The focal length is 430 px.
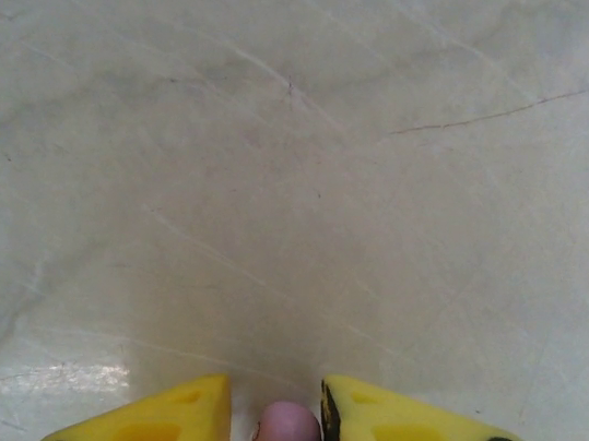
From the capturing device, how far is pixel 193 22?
7.5 centimetres

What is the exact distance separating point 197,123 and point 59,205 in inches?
1.20

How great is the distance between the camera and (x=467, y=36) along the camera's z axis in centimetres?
8.2

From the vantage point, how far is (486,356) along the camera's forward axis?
0.327 feet

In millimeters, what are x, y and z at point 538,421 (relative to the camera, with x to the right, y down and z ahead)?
(60, 49, 106)

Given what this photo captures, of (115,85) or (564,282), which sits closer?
(115,85)

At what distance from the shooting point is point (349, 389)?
81 mm

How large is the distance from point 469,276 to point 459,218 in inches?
0.53

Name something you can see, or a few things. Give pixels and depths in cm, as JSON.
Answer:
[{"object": "tabletop", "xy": [274, 135], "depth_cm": 8.1}]

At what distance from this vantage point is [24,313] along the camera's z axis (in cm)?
8.2

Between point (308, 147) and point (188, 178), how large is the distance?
0.077 ft

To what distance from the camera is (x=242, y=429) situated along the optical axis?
0.313 feet

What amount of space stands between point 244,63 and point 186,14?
0.013 metres

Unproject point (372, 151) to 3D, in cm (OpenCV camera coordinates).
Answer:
(1.5, -1.3, 8.5)

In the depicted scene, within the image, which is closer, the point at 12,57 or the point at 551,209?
the point at 12,57

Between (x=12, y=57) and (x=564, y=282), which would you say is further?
(x=564, y=282)

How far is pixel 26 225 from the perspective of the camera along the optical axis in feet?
0.257

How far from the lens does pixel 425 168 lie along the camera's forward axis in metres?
0.087
